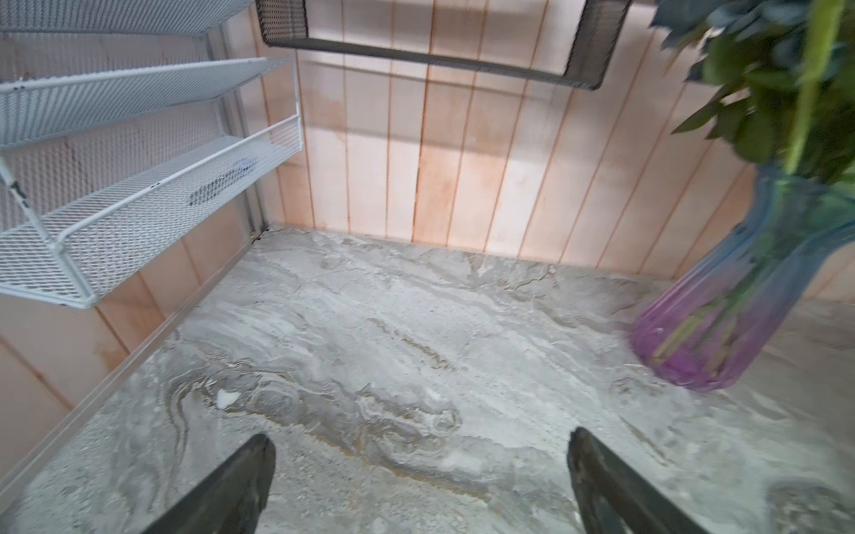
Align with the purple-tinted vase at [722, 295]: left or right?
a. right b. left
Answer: a
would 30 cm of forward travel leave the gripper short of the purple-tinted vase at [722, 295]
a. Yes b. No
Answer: b
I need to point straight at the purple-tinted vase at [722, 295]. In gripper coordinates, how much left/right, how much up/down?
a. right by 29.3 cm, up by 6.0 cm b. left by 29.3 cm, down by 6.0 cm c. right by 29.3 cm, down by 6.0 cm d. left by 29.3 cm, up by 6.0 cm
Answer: c
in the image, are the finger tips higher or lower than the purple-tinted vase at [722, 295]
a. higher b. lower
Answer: b
